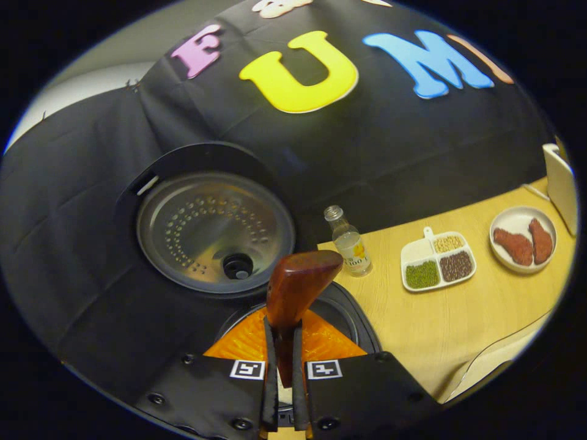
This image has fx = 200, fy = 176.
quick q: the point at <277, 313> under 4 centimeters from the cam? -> No
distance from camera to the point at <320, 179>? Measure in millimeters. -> 601 millimeters
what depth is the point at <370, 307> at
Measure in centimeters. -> 33.6 centimeters
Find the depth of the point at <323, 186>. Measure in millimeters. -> 610 millimeters
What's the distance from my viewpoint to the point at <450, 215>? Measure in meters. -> 0.443 meters
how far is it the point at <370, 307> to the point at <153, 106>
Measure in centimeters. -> 125.5 centimeters
